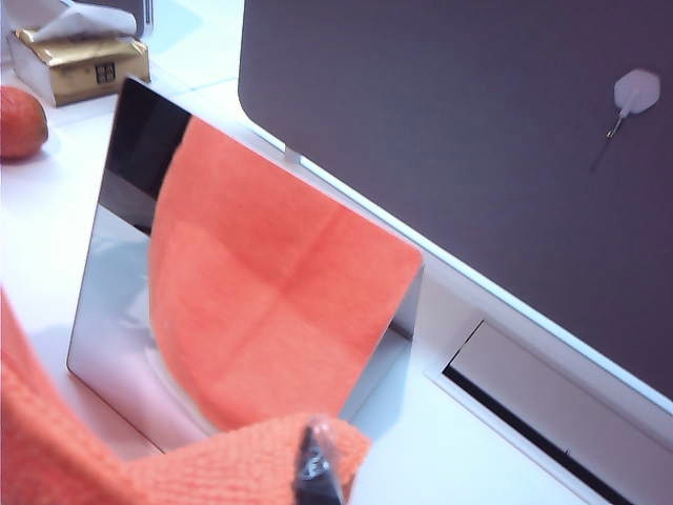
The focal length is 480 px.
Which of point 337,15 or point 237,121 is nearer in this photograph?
point 337,15

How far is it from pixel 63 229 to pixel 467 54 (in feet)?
1.348

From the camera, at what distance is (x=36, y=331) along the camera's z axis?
380 mm

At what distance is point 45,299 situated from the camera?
15.88 inches

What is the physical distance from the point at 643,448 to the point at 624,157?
10.34 inches

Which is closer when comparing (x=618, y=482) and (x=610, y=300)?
(x=618, y=482)

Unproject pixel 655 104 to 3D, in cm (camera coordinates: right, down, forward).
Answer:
(23.4, -10.9, 35.8)

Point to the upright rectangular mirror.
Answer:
[117,305]

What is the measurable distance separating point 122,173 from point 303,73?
0.325 m

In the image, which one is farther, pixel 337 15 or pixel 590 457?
pixel 337 15

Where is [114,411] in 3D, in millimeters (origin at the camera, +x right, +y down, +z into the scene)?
(-166, 117, 350)

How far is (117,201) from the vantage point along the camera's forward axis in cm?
29.0

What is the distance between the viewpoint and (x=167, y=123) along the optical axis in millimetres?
257

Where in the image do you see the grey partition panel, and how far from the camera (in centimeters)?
[473,138], 45.8 centimeters

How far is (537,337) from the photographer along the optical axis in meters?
0.506

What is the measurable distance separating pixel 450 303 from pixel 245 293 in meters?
0.309

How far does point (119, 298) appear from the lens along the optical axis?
0.310 meters

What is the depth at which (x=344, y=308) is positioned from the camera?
0.754ft

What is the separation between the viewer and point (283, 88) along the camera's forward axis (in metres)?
0.582
